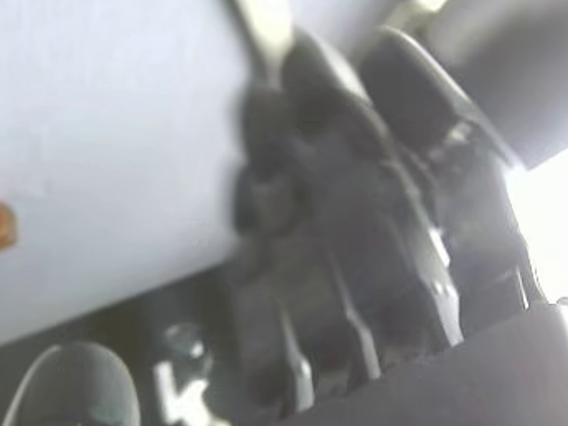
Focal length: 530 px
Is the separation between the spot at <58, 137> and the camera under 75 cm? Yes
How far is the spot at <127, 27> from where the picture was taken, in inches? About 10.2 in
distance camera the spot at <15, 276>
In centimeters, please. About 48.9 cm
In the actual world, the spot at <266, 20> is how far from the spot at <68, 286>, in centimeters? About 43.5 cm
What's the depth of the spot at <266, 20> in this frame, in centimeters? About 28.3 cm
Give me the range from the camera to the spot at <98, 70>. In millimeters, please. About 278 mm
